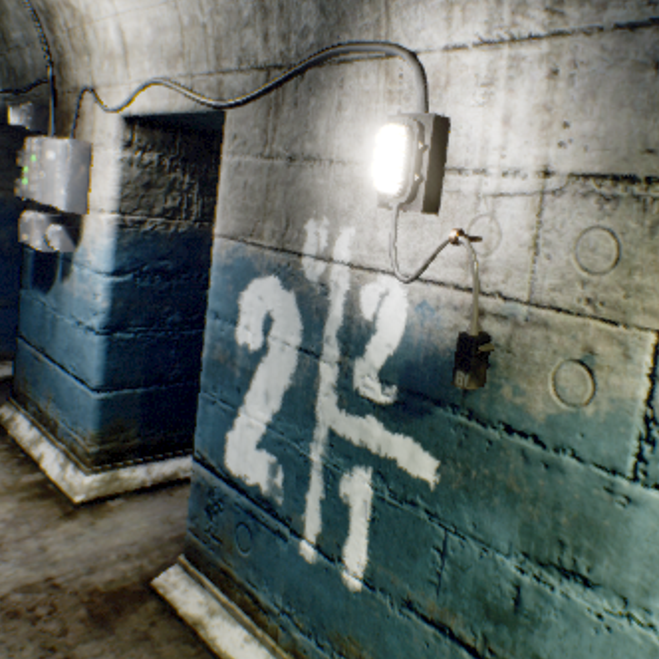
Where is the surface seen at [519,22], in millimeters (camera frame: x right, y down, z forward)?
(488, -788, 1526)

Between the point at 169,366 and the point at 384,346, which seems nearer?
the point at 384,346

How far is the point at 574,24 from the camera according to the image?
1.41m

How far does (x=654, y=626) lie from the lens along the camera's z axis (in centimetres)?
138

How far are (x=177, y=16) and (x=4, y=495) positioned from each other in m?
2.71

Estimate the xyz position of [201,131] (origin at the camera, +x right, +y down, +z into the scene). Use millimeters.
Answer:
(-730, -1168, 3746)

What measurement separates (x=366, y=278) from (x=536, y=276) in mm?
626

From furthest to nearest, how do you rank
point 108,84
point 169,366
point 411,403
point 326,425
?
point 169,366 > point 108,84 > point 326,425 > point 411,403

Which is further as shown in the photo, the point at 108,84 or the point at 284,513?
the point at 108,84

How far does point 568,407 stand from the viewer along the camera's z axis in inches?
59.4

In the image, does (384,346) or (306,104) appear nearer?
(384,346)

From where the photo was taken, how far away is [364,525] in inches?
82.2

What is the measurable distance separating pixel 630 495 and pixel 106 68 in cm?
328

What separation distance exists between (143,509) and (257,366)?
5.47ft

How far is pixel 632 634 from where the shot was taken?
56.0 inches

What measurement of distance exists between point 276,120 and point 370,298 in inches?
32.9

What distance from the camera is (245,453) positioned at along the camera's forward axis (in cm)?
260

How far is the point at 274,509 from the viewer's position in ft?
8.07

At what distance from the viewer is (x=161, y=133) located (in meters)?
3.61

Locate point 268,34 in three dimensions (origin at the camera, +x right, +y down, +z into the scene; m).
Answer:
(-0.22, -1.10, 2.32)

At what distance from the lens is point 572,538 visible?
152 centimetres

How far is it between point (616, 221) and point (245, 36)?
1690mm

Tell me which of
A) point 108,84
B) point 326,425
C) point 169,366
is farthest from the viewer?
point 169,366
